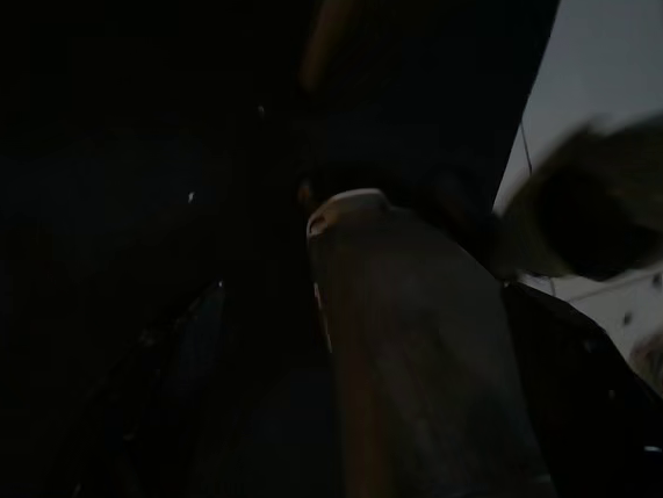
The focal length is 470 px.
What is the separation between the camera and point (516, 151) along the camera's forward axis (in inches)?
24.43

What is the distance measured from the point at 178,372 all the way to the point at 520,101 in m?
0.634

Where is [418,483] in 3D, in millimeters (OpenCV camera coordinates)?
(18, 49, 97)

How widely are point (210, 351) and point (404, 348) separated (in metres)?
0.052

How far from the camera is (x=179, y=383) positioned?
0.085 metres

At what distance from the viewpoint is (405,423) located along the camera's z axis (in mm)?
108

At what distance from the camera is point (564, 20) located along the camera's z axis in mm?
596

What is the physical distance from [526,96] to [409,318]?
56.9 cm

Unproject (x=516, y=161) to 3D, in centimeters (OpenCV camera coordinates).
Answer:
(24.9, -11.7, 62.4)

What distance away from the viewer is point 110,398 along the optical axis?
0.234 ft

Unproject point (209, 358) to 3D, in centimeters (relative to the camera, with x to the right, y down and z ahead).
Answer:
(-2.8, 2.5, 10.7)

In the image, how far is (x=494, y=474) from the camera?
94 mm

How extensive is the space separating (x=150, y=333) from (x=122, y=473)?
0.026 m

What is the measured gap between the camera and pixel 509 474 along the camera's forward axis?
9.5cm

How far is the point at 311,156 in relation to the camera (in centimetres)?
55.8

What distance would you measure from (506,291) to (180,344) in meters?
0.073

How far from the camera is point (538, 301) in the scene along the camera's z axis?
9.7cm
